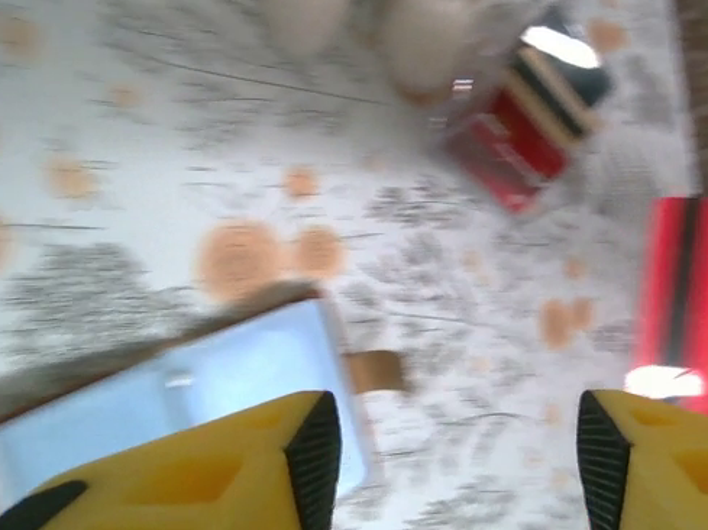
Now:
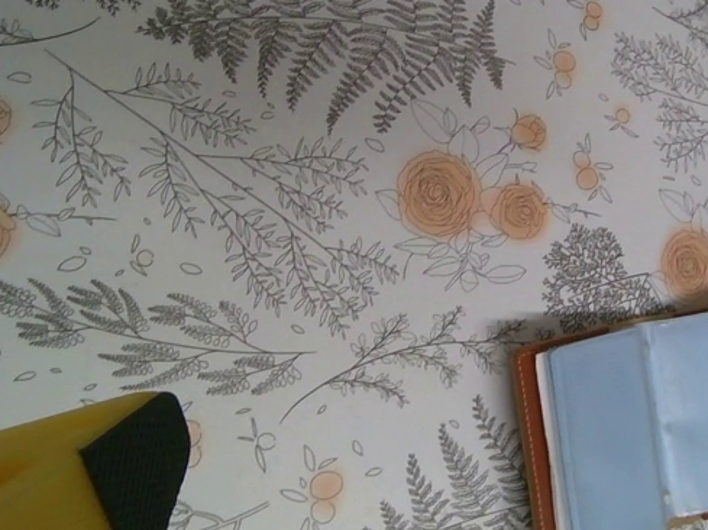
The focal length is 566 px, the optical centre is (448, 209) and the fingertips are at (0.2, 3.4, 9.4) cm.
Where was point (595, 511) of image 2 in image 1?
out of view
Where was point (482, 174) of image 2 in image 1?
out of view
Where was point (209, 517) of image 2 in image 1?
out of view
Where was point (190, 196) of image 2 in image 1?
out of view
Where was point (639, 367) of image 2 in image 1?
[161, 403]
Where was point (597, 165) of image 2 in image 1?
[88, 165]
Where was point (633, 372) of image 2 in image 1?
[153, 412]
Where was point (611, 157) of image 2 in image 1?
[111, 152]
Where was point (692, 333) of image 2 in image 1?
[241, 345]
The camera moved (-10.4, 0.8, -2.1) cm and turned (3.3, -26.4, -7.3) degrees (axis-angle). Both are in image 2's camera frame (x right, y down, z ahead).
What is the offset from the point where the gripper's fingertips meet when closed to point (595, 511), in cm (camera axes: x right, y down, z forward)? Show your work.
Match in image 1: out of view, so can't triangulate
Depth ≈ 24.3 cm
Right of the camera ≈ 6.4 cm
Down from the camera ≈ 13.1 cm
From the fingertips = (right, down, depth) − fingertips = (6.4, 13.1, 24.3) − (0.2, 3.4, 9.4) = (6.2, 9.7, 14.9) cm
Between the fingers? no
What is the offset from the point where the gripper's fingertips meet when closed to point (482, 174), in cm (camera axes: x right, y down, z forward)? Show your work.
Match in image 1: out of view, so can't triangulate
Depth ≈ 26.5 cm
Right of the camera = (x − centre x) × depth ÷ focal length = (482 − 448) × 26.5 ÷ 566 = 1.6 cm
Down from the camera = (y − centre y) × depth ÷ focal length = (174 − 209) × 26.5 ÷ 566 = -1.6 cm
From the fingertips = (right, down, depth) − fingertips = (1.6, -1.6, 26.5) − (0.2, 3.4, 9.4) = (1.4, -5.0, 17.1) cm
Between the fingers? no
